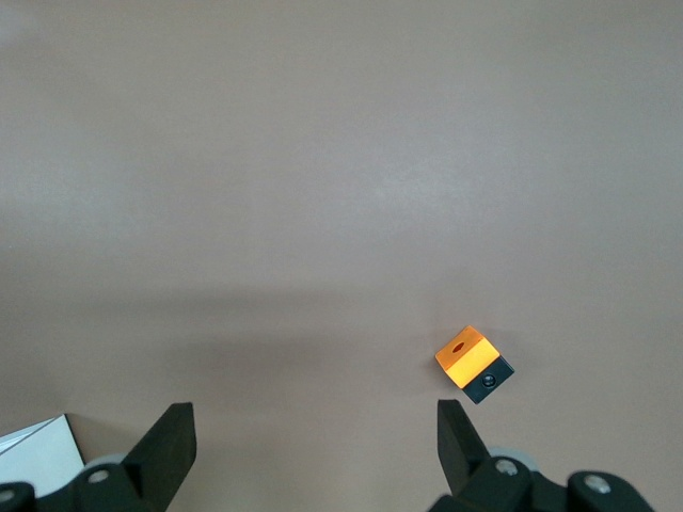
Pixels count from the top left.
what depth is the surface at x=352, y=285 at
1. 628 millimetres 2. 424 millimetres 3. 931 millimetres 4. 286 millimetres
1

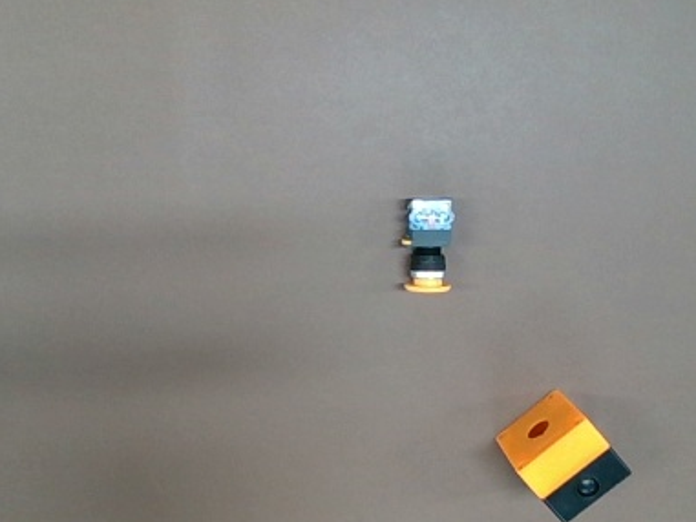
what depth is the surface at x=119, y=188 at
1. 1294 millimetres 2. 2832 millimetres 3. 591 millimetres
3

